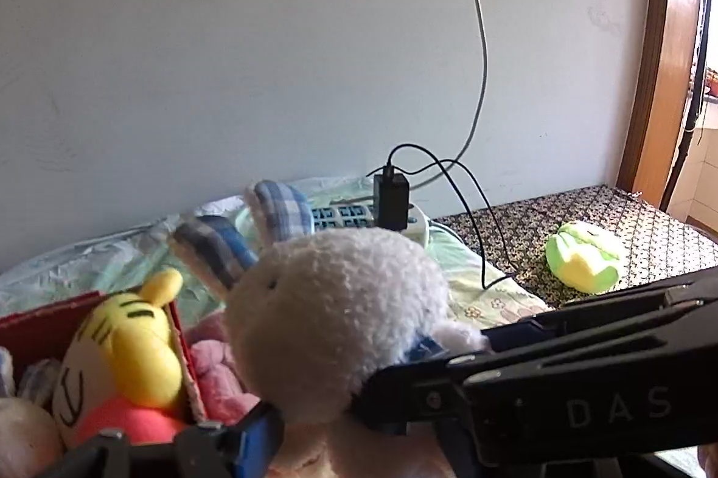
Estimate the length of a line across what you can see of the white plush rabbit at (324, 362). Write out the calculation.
Real size ≈ 6.4 cm
Opposite edges: (256, 394), (447, 306)
Size in the image = √((447 - 256)² + (394 - 306)²) = 210 px
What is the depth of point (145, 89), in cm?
53.1
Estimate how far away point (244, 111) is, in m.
0.628
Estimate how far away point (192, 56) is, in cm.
54.1
